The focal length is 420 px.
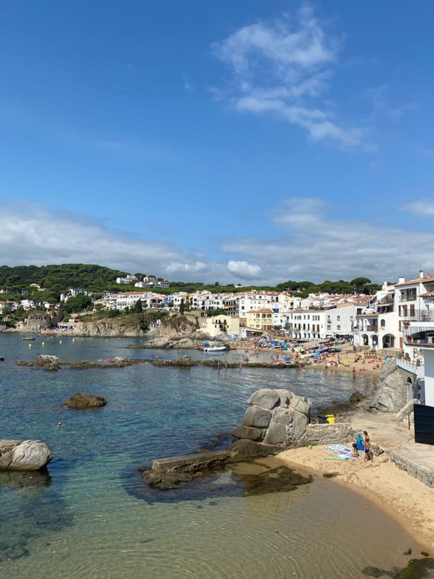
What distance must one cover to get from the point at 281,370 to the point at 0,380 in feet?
118

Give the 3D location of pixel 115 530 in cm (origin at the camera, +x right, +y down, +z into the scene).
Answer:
(-329, 783, 1374)

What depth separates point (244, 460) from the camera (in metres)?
20.7

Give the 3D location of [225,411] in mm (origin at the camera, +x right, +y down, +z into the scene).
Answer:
(639, 9408, 32719)

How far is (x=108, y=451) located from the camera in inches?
870

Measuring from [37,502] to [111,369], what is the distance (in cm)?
4484

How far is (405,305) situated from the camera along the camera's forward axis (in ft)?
178

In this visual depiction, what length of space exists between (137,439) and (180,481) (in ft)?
24.1

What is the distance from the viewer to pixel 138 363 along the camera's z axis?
221 ft

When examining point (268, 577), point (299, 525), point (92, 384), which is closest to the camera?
point (268, 577)

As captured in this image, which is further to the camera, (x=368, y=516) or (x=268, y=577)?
(x=368, y=516)

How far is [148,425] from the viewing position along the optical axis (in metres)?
27.8

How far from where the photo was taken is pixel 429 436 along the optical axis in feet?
64.1

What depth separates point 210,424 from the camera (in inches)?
1123

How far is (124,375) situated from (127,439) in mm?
30578

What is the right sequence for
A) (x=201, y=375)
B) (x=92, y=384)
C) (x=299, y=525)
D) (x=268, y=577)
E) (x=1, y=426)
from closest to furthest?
(x=268, y=577), (x=299, y=525), (x=1, y=426), (x=92, y=384), (x=201, y=375)

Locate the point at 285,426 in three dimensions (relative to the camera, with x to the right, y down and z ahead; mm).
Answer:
(3593, 7201, 22297)

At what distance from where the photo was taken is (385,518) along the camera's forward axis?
14.6 meters

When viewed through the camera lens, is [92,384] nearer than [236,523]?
No

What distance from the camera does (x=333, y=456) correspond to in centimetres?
2036

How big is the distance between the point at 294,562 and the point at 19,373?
49633mm

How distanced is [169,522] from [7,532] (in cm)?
517
